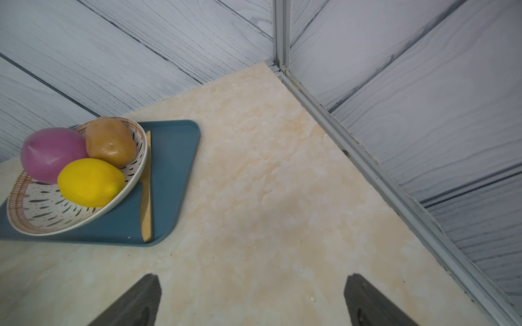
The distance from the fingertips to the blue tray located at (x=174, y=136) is 31.6 centimeters.
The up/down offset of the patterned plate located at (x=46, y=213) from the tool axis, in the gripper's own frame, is 8.4 centimeters down.
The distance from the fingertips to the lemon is 26.2 centimeters.
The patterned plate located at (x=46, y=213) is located 35.5 centimeters from the end effector's fingertips.
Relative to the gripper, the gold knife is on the left.
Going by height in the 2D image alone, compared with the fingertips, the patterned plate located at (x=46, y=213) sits higher.
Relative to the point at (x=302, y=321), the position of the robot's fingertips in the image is higher.
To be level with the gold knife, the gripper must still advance 15.9 centimeters.
